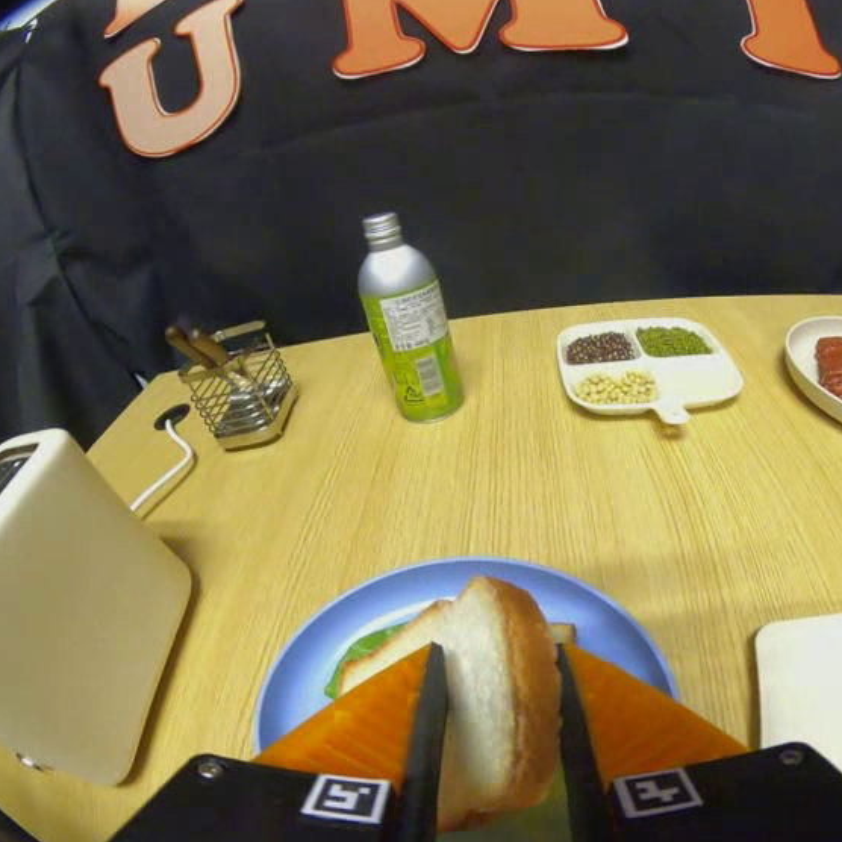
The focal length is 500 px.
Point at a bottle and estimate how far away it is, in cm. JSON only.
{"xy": [402, 300], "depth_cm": 35.8}
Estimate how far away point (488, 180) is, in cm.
54.0
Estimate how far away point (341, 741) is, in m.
0.086
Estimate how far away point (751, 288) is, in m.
0.600
